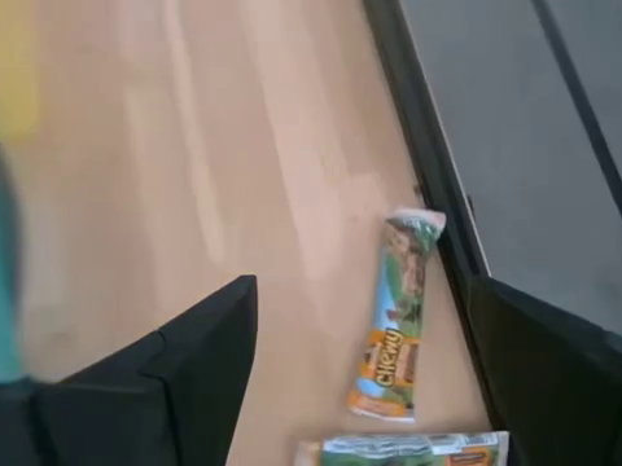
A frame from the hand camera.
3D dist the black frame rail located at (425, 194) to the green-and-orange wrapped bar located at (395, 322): 0.103 metres.
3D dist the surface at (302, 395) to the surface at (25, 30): 0.295 metres.
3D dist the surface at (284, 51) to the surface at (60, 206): 0.188 metres.
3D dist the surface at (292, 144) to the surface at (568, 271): 1.310 metres.
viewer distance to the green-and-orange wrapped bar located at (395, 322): 0.263 metres.
